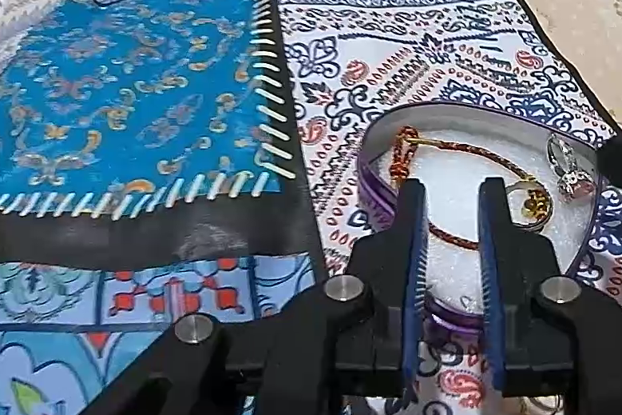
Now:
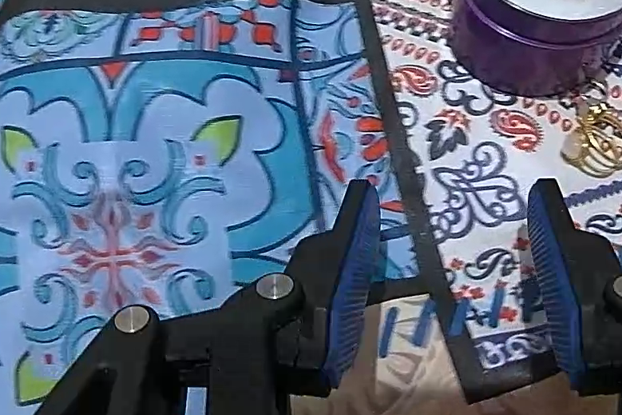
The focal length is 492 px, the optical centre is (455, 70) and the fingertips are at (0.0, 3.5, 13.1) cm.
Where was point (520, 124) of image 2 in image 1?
[465, 383]
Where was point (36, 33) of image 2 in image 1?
[22, 290]
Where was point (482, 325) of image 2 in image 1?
out of view
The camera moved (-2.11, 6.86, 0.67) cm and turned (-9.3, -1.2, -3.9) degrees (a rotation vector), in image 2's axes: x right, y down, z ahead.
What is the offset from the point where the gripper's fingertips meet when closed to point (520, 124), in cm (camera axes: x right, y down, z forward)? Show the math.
In image 1: (465, 383)
Lens distortion: too large to triangulate
Estimated depth ~ 16.1 cm
Right of the camera = (x - centre x) * depth / focal length = (520 - 455) * 16.1 / 492 = 2.1 cm
Down from the camera = (y - centre y) * depth / focal length = (124 - 70) * 16.1 / 492 = 1.8 cm
From the fingertips = (right, down, depth) - fingertips = (2.1, 1.8, 16.1) - (0.0, 3.5, 13.1) = (2.1, -1.7, 3.0) cm
If I closed now, would that point be between the fingertips? no
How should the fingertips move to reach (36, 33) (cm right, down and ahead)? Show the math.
In image 1: (22, 290)
Lens distortion: too large to triangulate
Estimated depth ~ 13.3 cm
Right of the camera ~ -15.6 cm
Down from the camera ~ -1.4 cm
From the fingertips = (right, down, depth) - fingertips = (-15.6, -1.4, 13.3) - (0.0, 3.5, 13.1) = (-15.6, -4.9, 0.2) cm
If I closed now, would that point be between the fingertips? no
